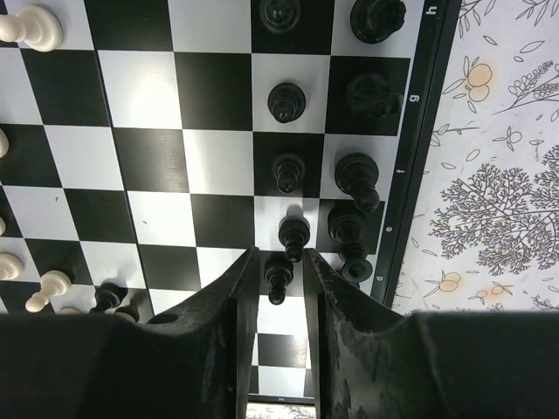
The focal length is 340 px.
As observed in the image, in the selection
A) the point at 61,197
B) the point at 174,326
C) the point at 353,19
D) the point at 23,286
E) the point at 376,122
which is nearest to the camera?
the point at 174,326

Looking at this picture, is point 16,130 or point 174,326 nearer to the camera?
point 174,326

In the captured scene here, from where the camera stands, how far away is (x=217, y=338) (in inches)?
2.59

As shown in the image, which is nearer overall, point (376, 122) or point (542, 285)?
point (376, 122)

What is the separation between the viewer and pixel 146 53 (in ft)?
0.45

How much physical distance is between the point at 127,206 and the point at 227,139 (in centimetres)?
6.5

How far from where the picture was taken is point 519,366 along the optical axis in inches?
1.20

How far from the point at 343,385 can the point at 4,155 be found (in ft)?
0.61

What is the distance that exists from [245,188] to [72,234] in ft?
0.33

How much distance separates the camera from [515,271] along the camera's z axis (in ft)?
0.66

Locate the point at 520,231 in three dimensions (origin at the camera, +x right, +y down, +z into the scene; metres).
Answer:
(0.132, 0.010, 0.188)

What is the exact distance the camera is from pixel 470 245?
19.4cm

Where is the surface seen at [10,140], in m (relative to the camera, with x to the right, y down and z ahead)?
(-0.128, -0.034, 0.158)

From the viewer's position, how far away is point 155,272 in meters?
0.19

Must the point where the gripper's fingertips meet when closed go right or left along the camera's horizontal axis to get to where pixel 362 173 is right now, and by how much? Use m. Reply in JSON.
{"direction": "right", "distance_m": 0.035}

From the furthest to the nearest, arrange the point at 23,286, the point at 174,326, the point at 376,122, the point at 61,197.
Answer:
1. the point at 23,286
2. the point at 61,197
3. the point at 376,122
4. the point at 174,326

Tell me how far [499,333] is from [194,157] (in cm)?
14.5

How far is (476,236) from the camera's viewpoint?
0.19m

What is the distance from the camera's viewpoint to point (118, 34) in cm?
13.5

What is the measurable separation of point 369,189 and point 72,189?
5.65 inches

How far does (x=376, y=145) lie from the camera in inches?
5.95

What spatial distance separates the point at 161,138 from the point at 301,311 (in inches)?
4.82

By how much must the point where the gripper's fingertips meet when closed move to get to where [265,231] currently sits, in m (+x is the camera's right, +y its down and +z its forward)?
(-0.007, -0.010, 0.026)

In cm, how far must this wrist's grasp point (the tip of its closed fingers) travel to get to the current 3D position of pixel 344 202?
4.3

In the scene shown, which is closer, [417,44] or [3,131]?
[417,44]

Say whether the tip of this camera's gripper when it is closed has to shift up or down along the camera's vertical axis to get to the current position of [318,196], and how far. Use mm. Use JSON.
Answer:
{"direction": "up", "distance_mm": 27}

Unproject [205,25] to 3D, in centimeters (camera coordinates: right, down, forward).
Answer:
(-3.0, -7.3, 13.2)
